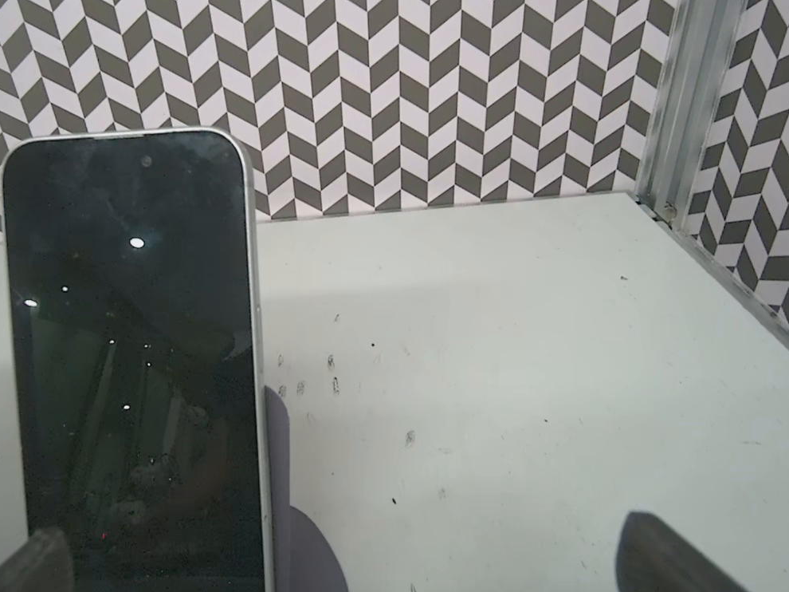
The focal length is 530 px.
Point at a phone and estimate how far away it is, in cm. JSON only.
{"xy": [130, 217], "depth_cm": 14.3}
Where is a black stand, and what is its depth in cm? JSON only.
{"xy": [310, 579], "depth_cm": 21.6}
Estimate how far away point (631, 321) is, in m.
0.331
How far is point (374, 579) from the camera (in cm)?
21.5
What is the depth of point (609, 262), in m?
0.385
